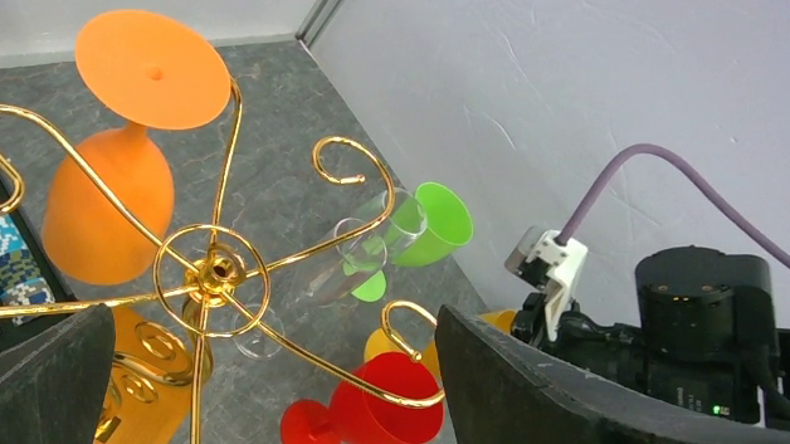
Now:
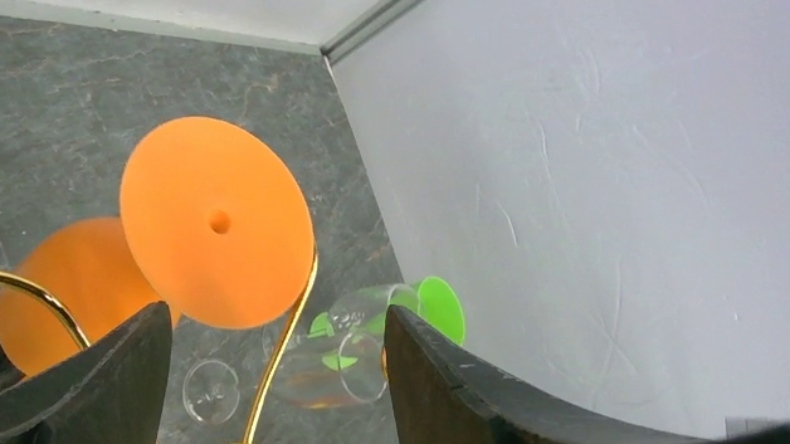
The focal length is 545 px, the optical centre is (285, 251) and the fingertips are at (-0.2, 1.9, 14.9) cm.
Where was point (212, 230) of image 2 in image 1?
[148, 78]
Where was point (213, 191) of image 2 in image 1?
[144, 57]
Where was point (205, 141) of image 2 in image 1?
[133, 28]
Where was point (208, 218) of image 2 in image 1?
[143, 72]
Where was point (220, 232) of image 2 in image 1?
[155, 79]
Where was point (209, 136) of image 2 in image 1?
[136, 24]
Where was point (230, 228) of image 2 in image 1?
[162, 76]
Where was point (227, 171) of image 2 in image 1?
[153, 44]
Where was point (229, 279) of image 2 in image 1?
[166, 106]
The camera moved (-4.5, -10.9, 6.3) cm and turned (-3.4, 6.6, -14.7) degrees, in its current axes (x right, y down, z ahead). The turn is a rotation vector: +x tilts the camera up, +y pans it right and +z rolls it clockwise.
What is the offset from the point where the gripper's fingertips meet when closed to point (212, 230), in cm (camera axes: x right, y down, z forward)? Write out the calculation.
In image 1: (148, 78)
Lens distortion: small
Corrected for the turn = (148, 78) rotated by (3.4, -6.6, 14.7) degrees = (132, -4)
Disparity in y = -4 - 230 = -234 px
Pixels from centre = -4 - 251 = -255 px
Depth = (focal length * move down - pixels from centre * move ahead) / disparity = (545 * (-10.9) - (-255) * 6.3) / (-234) = (-5940.5 - (-1606.5)) / (-234) = -4334 / (-234) = 18.5 cm
Right of the camera = (x - centre x) * depth / focal length = (212 - 285) * 18.5 / 545 = -2.5 cm
Down from the camera = (y - centre y) * depth / focal length = (230 - 251) * 18.5 / 545 = -0.7 cm
Offset = (right, down, depth) - fingertips = (-2.5, -0.7, 18.5) - (-0.2, 1.9, 14.9) = (-2.3, -2.6, 3.6) cm
Would the fingertips close on that exact spot? no
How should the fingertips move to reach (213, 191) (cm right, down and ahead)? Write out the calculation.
In image 1: (144, 57)
Lens distortion: small
Corrected for the turn = (144, 57) rotated by (3.4, -6.6, 14.7) degrees = (133, -27)
Disparity in y = -27 - 191 = -218 px
Pixels from centre = -27 - 251 = -278 px
Depth = (focal length * move down - pixels from centre * move ahead) / disparity = (545 * (-10.9) - (-278) * 6.3) / (-218) = (-5940.5 - (-1751.4)) / (-218) = -4189.1 / (-218) = 19.2 cm
Right of the camera = (x - centre x) * depth / focal length = (213 - 285) * 19.2 / 545 = -2.5 cm
Down from the camera = (y - centre y) * depth / focal length = (191 - 251) * 19.2 / 545 = -2.1 cm
Offset = (right, down, depth) - fingertips = (-2.5, -2.1, 19.2) - (-0.2, 1.9, 14.9) = (-2.3, -4.0, 4.3) cm
Would the fingertips close on that exact spot? no
